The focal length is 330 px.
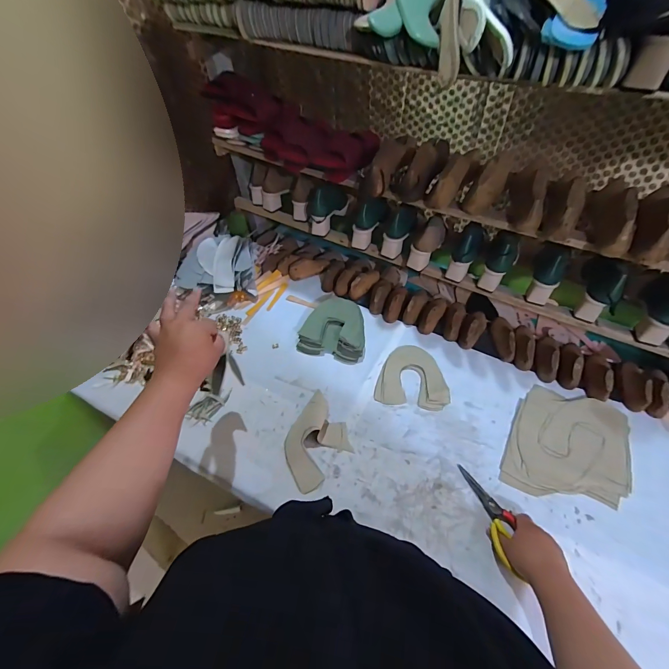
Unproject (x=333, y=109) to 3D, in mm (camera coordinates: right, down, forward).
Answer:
(-2, -760, 1129)

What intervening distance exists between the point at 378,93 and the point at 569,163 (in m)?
0.573

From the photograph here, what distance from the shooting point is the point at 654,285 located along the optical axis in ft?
2.560

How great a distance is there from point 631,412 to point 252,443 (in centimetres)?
85.7

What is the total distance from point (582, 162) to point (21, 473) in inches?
77.85

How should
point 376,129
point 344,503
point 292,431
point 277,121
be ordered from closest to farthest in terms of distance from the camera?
point 344,503 → point 292,431 → point 277,121 → point 376,129

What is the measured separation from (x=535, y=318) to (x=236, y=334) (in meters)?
0.975

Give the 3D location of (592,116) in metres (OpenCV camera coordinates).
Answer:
(0.607, -0.512, 0.786)

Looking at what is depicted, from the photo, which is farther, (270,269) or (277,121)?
(270,269)

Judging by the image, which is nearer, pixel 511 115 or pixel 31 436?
pixel 511 115

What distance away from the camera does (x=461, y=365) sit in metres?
0.850

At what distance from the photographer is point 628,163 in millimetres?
822

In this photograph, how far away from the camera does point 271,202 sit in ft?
3.594

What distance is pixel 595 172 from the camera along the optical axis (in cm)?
86.5

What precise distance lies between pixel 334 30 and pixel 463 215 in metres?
0.444

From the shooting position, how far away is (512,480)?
67.2 cm

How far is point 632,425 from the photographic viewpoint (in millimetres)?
737

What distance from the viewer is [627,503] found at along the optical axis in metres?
0.639

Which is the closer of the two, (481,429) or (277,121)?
(481,429)

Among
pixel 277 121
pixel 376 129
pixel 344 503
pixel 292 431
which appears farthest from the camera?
pixel 376 129

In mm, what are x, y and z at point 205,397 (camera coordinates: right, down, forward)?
(-309, 152, 802)

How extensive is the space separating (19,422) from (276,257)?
1001 millimetres

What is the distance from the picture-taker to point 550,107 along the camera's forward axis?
823 millimetres
